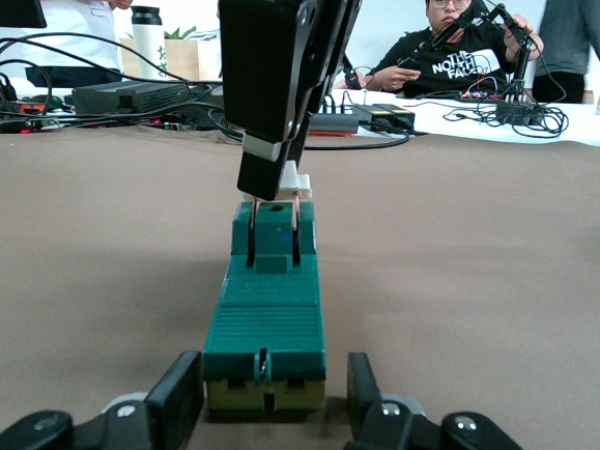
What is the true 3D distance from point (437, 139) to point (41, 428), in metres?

Somewhere around 0.631 m.

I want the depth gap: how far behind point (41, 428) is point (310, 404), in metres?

Approximately 0.044 m.

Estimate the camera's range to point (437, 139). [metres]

Estimated at 0.633 m.

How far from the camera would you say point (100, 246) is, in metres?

0.274 m, roughly.

